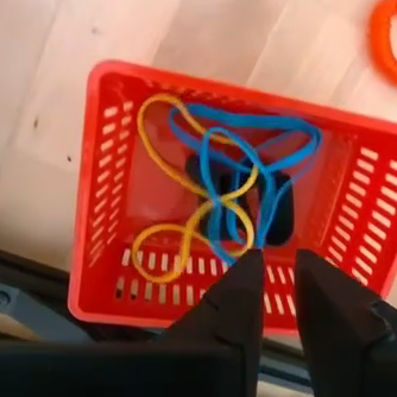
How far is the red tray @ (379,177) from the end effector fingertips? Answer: Estimated at 11.9 cm.
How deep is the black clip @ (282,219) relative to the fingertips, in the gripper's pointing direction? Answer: That'd be 10.1 cm.
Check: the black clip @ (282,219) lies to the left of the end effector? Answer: nope
